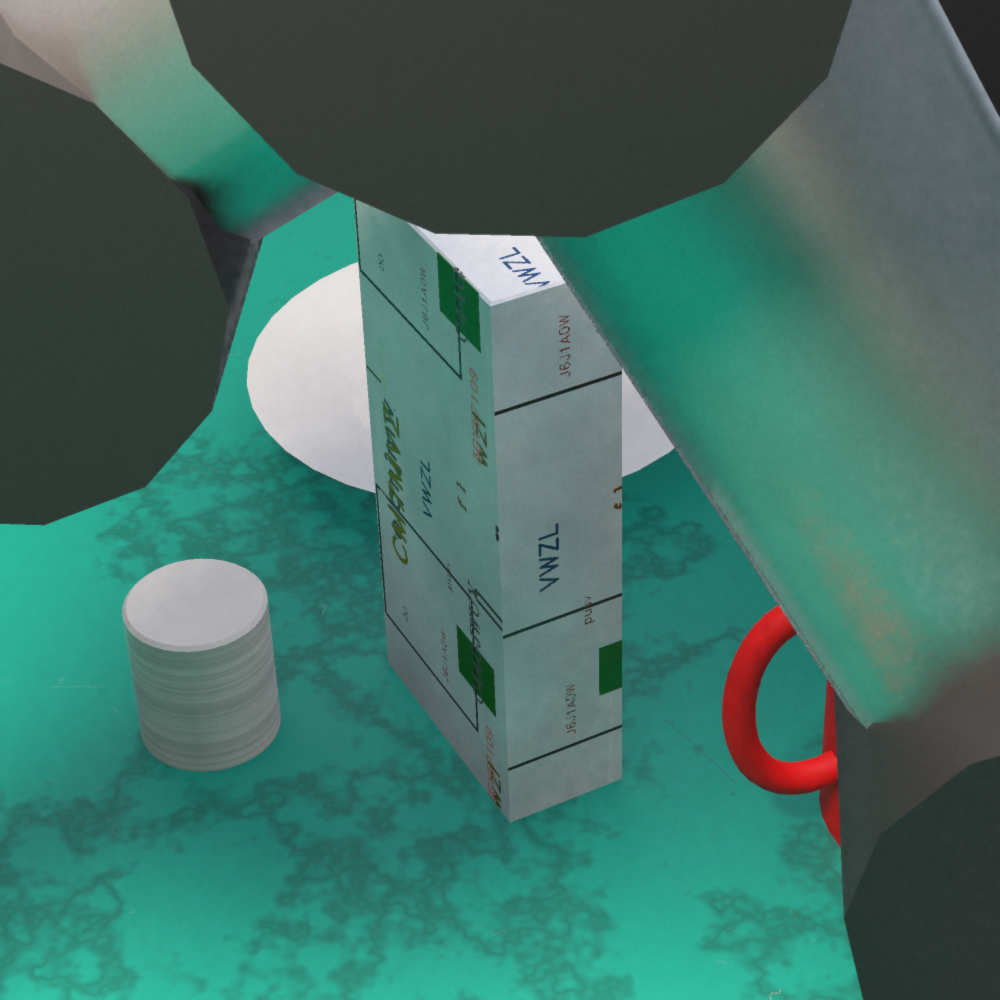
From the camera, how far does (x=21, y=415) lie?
477 millimetres

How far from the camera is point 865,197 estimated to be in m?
0.41

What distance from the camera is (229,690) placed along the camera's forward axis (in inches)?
30.66

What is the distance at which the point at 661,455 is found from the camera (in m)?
0.90

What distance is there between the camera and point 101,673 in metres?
0.84

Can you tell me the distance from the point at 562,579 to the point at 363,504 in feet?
0.64

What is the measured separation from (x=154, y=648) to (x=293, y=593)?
0.11 meters

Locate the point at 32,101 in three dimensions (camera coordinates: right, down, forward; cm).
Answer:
(-8.2, -7.0, 43.5)

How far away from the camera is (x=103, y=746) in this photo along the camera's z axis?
80.9cm

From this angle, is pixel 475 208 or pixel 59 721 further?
pixel 59 721

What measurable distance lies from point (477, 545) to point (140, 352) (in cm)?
26.8

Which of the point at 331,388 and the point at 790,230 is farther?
the point at 331,388

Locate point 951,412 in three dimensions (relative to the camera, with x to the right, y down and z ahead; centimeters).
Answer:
(7.9, -1.5, 43.2)

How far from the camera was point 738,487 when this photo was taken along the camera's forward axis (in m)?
0.45

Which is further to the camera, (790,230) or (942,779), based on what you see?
(942,779)

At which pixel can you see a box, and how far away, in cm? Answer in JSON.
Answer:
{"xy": [497, 504], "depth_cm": 69.9}

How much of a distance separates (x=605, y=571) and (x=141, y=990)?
0.18 meters

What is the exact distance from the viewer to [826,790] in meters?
0.76
